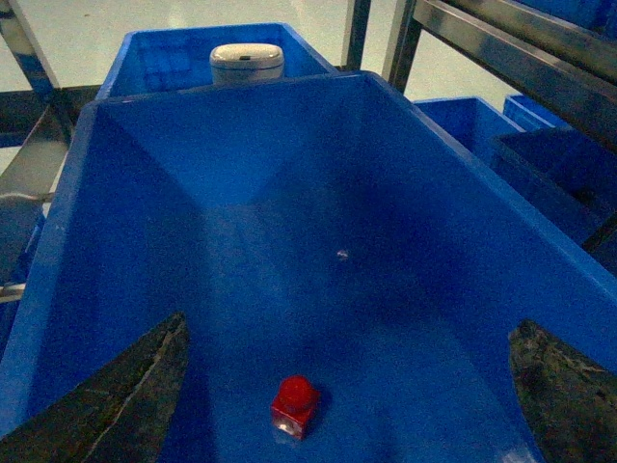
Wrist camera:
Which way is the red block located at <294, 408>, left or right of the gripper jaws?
I'm going with left.
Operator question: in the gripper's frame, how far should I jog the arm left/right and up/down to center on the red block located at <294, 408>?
Go 2.7cm to the left and 19.4cm down.
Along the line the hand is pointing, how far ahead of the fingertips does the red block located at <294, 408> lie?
11.5cm more.
